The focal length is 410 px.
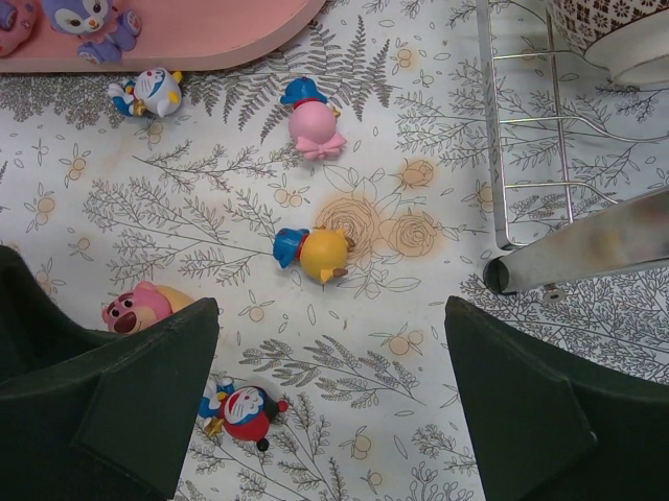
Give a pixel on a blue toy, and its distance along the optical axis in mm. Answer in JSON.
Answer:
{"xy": [147, 93], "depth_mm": 261}

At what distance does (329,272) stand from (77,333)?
130 mm

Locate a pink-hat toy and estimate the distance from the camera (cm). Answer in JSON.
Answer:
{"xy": [312, 124], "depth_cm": 24.5}

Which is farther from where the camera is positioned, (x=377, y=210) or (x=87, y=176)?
(x=87, y=176)

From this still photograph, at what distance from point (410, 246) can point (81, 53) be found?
237mm

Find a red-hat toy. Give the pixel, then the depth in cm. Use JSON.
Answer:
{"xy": [241, 405], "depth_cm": 22.2}

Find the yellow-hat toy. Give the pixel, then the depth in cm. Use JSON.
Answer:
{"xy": [315, 254], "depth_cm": 23.0}

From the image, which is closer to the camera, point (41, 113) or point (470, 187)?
point (470, 187)

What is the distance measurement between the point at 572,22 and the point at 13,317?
244 millimetres

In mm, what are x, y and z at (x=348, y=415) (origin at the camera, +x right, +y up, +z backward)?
(8, -94, -239)

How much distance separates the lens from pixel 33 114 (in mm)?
299

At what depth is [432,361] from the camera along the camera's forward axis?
23.9cm

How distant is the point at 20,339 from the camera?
10.7 centimetres

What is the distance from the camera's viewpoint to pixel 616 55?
182mm

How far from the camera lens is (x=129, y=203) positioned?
278 mm

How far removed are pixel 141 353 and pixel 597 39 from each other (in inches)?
8.71

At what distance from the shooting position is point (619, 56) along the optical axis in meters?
0.181

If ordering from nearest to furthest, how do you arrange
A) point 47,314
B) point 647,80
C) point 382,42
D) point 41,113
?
point 47,314
point 647,80
point 382,42
point 41,113

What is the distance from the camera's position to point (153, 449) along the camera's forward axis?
0.096 metres

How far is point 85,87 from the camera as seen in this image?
29.8 centimetres

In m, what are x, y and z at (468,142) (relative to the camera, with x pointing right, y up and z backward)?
(0.084, 0.071, -0.256)
